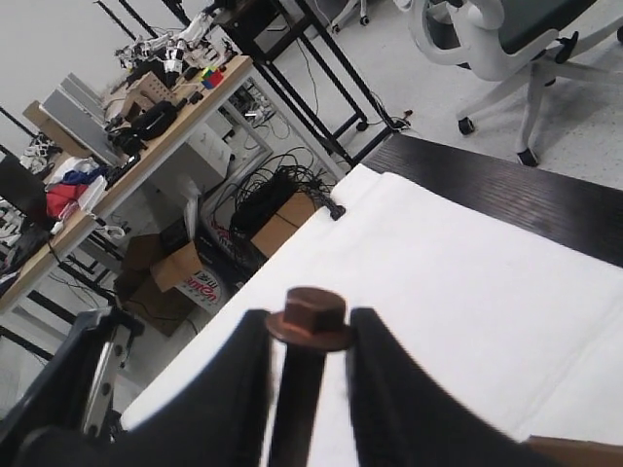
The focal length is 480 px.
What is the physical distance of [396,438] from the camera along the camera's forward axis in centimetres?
6.8

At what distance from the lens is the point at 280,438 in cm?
11.0

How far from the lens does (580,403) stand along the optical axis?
0.317 metres

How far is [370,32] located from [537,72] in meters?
1.963

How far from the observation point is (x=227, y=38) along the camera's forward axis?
74.76 inches

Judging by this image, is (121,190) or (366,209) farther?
(121,190)

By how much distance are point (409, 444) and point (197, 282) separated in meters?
2.057

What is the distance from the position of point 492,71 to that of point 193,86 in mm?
1065

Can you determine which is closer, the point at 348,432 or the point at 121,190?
the point at 348,432

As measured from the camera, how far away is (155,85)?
1.816 metres

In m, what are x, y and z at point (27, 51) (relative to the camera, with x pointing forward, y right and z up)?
(4.096, -2.416, 1.368)

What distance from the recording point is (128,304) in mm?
2141

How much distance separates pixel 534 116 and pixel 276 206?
1.027m

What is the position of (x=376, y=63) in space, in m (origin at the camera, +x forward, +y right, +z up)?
(2.907, 0.386, 0.900)

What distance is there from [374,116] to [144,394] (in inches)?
80.26

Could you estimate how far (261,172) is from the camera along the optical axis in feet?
9.248

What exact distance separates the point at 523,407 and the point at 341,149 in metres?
1.932

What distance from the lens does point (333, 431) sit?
16.77 inches

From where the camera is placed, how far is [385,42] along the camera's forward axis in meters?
3.042

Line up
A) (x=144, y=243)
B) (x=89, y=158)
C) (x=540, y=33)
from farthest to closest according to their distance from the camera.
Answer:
(x=144, y=243)
(x=89, y=158)
(x=540, y=33)

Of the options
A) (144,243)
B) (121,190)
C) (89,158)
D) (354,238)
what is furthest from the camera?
(144,243)

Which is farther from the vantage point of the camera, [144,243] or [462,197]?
[144,243]

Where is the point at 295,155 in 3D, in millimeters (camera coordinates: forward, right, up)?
(2767, -98, 331)
